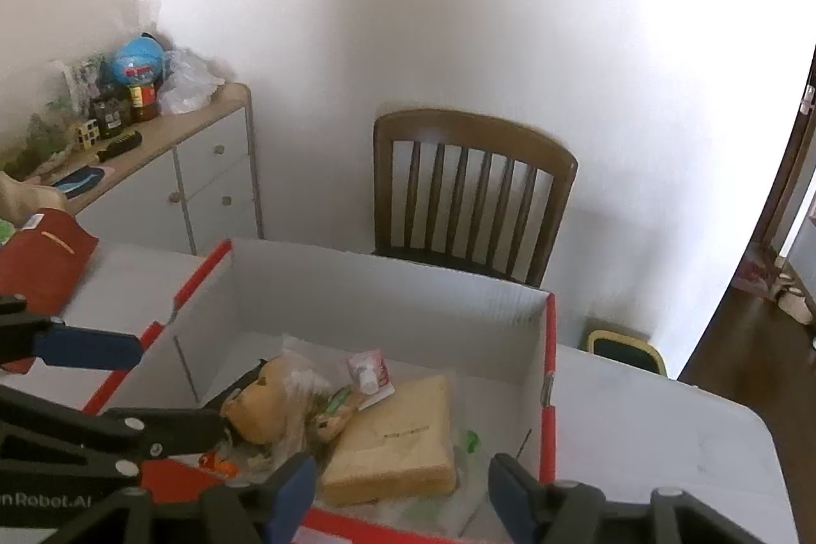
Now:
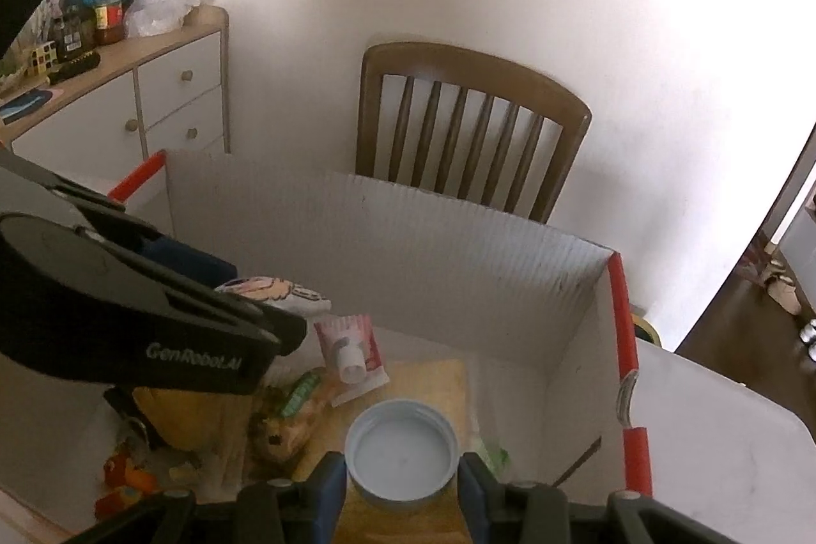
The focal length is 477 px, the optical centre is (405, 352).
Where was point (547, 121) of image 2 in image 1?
[539, 172]
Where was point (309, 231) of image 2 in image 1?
[337, 293]
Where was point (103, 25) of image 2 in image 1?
[138, 103]
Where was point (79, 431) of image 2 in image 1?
hidden
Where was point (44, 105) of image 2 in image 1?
[99, 182]
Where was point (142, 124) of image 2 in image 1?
[183, 196]
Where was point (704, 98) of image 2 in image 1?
[682, 131]
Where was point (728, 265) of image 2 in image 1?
[722, 284]
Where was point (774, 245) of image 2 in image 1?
[783, 259]
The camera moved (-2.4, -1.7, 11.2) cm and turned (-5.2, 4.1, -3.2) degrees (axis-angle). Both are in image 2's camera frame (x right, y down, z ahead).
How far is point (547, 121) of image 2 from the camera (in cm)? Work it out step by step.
Same point in image 1: (539, 172)
Lens distortion: too large to triangulate
Estimated depth: about 79.9 cm
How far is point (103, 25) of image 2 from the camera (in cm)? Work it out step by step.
Same point in image 1: (138, 103)
Lens distortion: too large to triangulate
Estimated depth: about 64.7 cm
